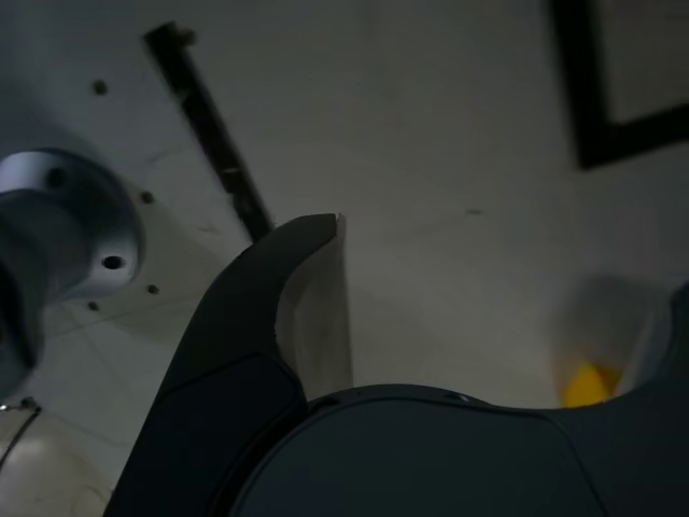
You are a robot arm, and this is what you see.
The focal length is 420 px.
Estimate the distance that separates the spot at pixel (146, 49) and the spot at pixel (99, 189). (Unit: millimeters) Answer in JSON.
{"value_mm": 92}
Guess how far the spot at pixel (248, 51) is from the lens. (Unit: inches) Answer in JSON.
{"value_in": 8.6}
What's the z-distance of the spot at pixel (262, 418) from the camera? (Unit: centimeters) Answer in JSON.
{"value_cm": 6.3}
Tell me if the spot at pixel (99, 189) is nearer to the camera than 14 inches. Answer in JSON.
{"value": true}
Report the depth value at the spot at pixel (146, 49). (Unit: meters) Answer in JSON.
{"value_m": 0.227}
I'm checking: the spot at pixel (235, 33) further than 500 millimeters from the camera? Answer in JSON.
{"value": false}
